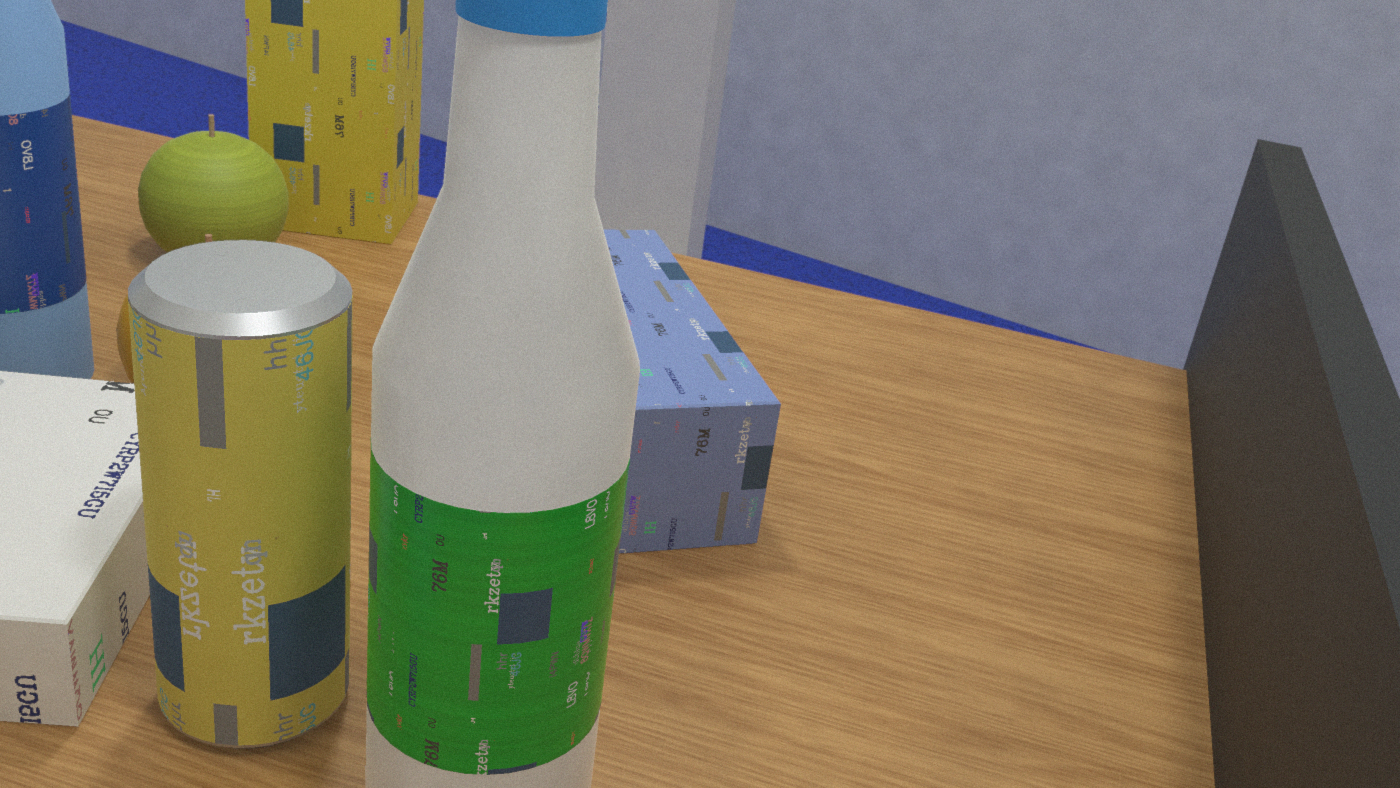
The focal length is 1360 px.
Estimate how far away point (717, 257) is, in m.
3.241
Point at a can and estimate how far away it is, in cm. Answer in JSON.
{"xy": [246, 486], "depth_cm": 33.6}
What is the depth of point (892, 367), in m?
0.653
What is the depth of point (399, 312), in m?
0.291
